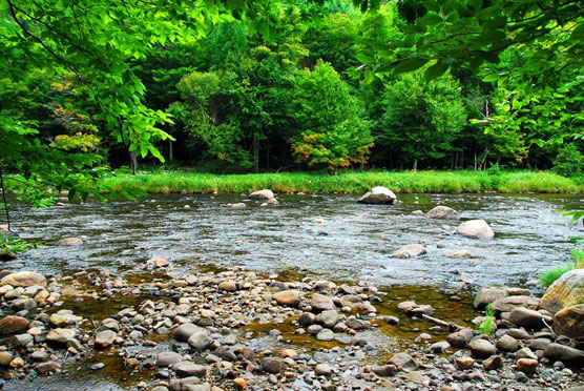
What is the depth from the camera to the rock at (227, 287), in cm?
628.9
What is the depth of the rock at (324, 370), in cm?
376.2
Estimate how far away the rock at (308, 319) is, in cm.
495.7
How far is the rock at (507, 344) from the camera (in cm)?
423.0
